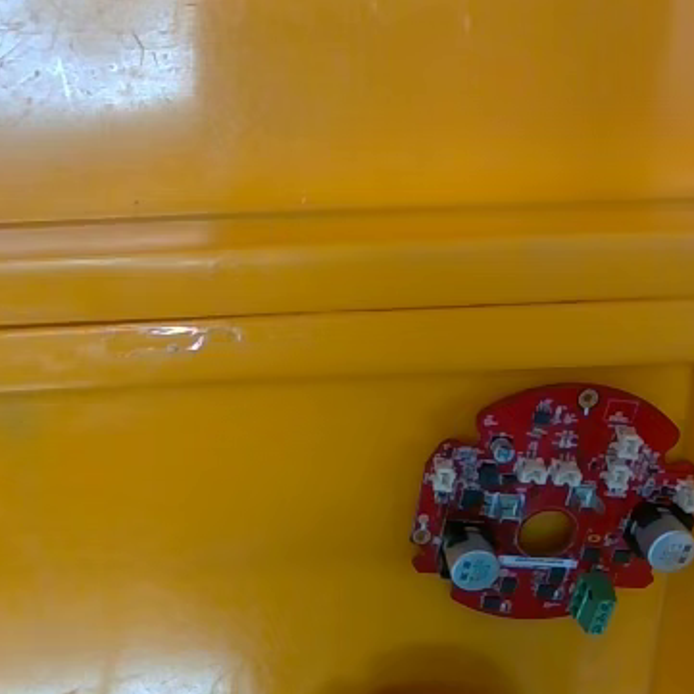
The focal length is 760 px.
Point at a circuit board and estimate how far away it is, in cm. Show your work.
Position in the image: (593, 462)
Endpoints: (418, 547), (663, 461)
Size in pixels = √((663 − 418)² + (547 − 461)²) = 260 px
Physical size ≈ 8.3 cm
Distance from the camera = focal length × physical size ÷ size in pixels = 760 × 8.3 ÷ 260 = 24.3 cm
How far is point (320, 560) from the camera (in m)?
0.264
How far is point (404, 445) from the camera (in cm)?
25.0
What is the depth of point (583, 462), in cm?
24.0
